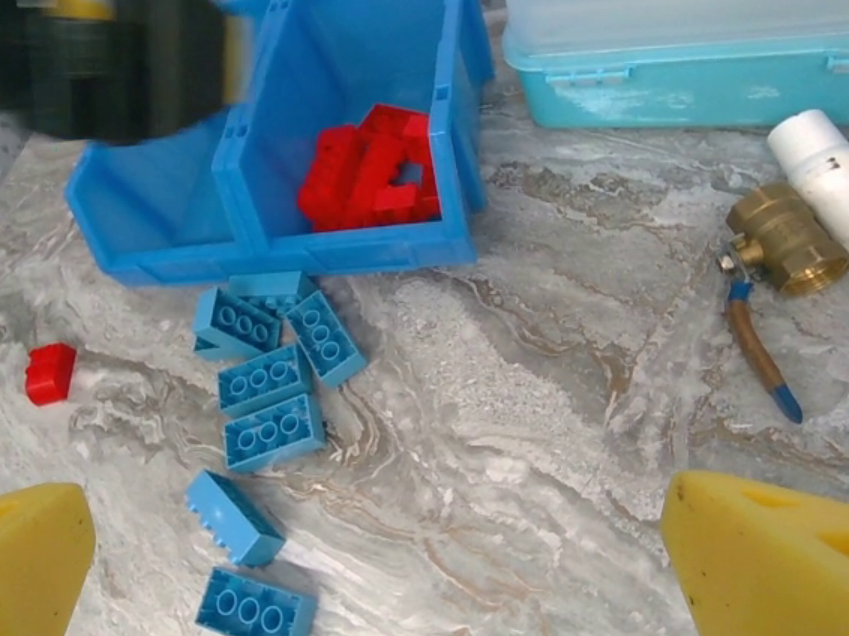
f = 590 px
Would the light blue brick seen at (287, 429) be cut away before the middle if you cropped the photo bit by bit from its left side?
yes
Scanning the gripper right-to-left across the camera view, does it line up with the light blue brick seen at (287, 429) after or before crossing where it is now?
after
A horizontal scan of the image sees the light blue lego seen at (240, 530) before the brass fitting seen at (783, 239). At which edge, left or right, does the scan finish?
right
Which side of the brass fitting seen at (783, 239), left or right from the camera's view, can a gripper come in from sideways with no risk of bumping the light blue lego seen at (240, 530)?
right
